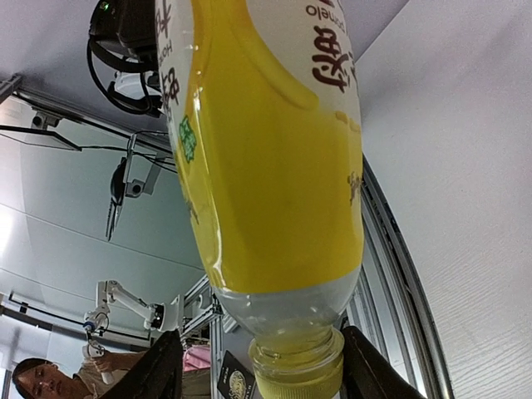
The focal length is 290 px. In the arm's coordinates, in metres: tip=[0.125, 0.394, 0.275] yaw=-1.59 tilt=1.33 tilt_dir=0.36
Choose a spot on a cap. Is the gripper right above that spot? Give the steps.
Cap: pixel (298, 384)
Going straight down, the gripper lands at: (482, 335)
Offset right in the image: about 0.017 m, ignoring height (the point only appears left of the landing spot because of the viewpoint)
Offset up in the image: about -0.015 m
Image right, in the arm's axes = (cos(yaw), sin(yaw)) = (cos(-1.59), sin(-1.59)) = (-0.019, -1.000)
Image up, in the arm's axes = (-sin(yaw), cos(yaw)) = (1.000, -0.019)
Move = offset right * image right + offset up * image up = 0.017 * (-0.019, -1.000) + (-0.015) * (1.000, -0.019) = (-0.015, -0.017) m
New position = tip + move = (0.125, 0.394) + (-0.015, -0.017) = (0.110, 0.377) m
Distance to move = sqrt((-0.015)^2 + (-0.017)^2) = 0.023 m
Lined up (within 0.02 m)? 0.023 >= 0.02, so no
